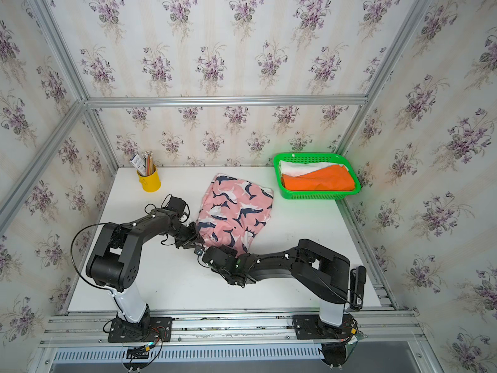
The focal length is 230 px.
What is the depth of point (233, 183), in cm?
113.3
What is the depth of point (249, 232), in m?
0.953
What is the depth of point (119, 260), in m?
0.483
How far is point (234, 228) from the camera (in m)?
0.982
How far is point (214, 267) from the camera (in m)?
0.697
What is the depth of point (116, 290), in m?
0.498
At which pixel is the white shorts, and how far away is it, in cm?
(288, 169), 111.9 cm
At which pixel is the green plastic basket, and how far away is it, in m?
(288, 194), 1.028 m
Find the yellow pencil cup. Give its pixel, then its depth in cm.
(151, 183), 106.2 cm
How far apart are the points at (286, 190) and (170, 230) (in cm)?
56.2
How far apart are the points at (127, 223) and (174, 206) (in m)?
0.251
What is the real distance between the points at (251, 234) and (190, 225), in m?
0.265
